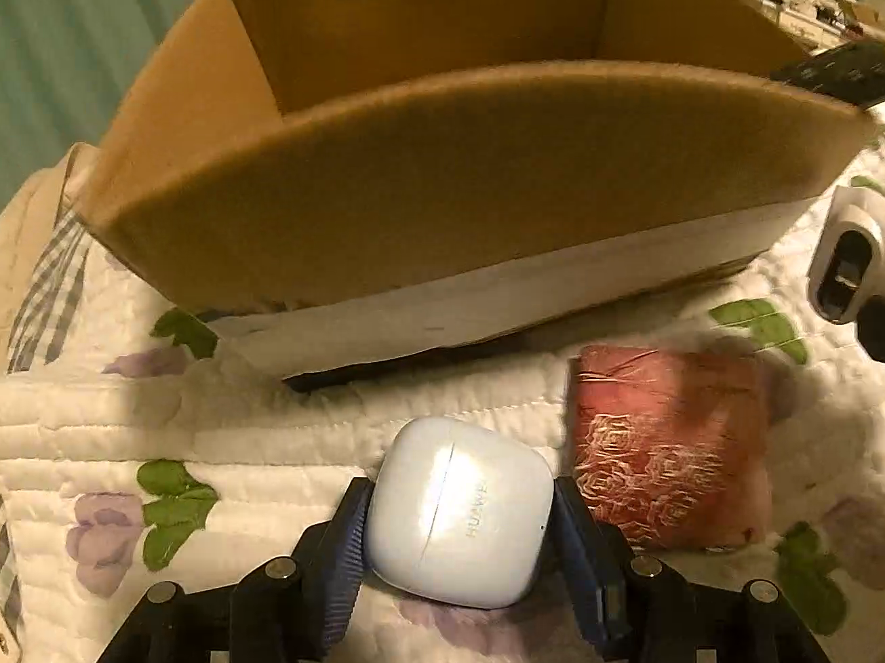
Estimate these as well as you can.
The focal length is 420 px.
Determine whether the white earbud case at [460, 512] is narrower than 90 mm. yes
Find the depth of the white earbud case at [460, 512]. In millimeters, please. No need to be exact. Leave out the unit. 94
